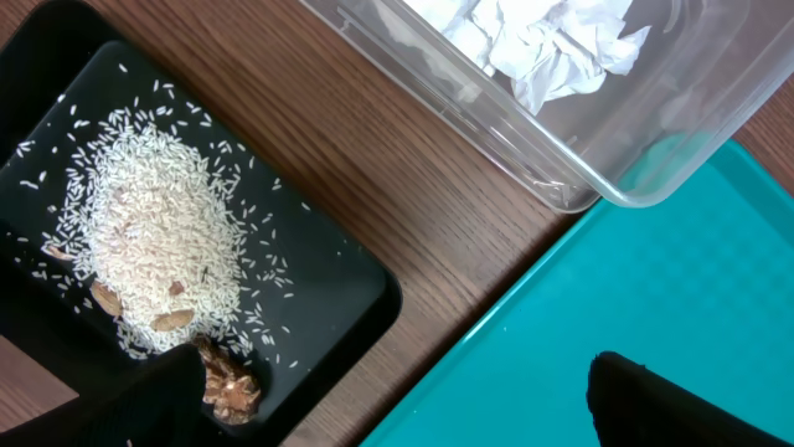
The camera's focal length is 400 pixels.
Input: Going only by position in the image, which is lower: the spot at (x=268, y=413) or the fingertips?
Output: The spot at (x=268, y=413)
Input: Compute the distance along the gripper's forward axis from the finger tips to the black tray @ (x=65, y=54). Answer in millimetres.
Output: 201 mm
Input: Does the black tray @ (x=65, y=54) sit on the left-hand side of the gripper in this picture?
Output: Yes
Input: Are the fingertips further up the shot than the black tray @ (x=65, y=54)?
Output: No
